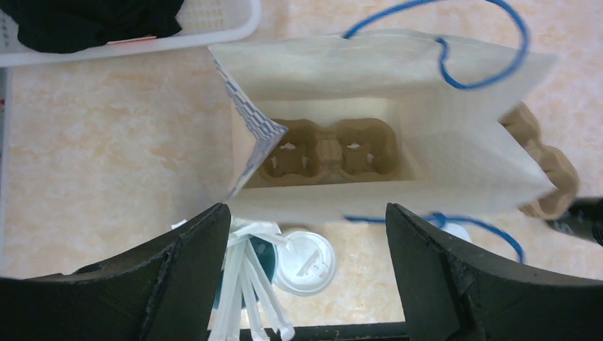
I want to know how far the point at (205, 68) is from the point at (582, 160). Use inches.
I'd say 28.2 in.
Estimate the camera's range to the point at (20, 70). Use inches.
It's about 16.6 in away.
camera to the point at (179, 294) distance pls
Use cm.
Depth: 9.1 cm.
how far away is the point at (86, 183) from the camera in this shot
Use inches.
Maybe 17.2 in.
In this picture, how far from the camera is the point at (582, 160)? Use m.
0.593 m, roughly.
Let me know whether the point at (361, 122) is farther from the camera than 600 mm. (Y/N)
N
